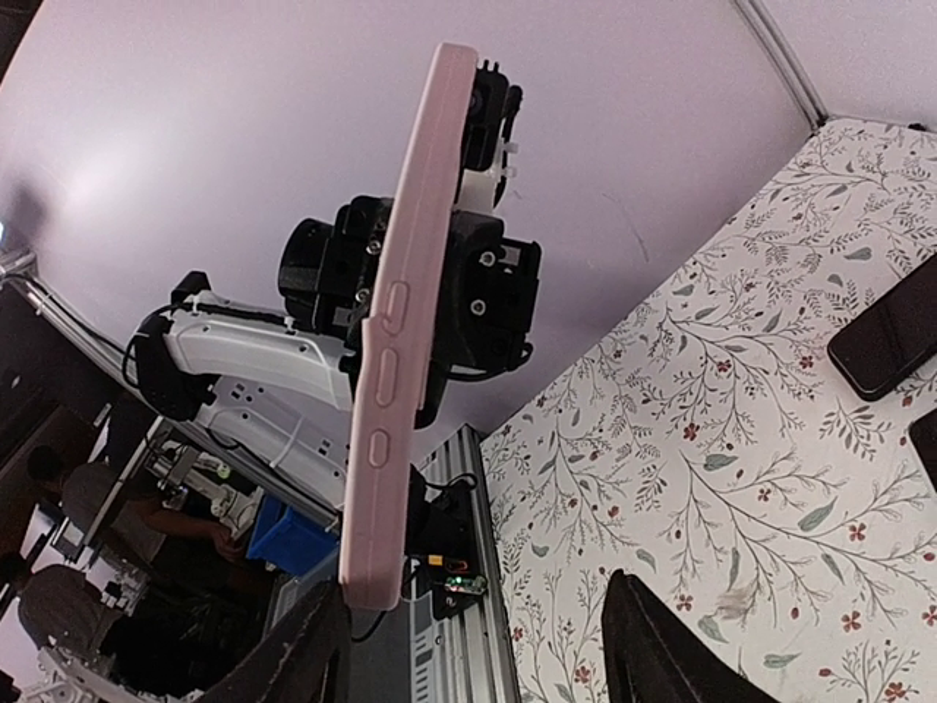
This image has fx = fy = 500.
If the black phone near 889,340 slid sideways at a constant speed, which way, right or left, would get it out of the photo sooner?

right

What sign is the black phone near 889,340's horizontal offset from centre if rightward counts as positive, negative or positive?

positive

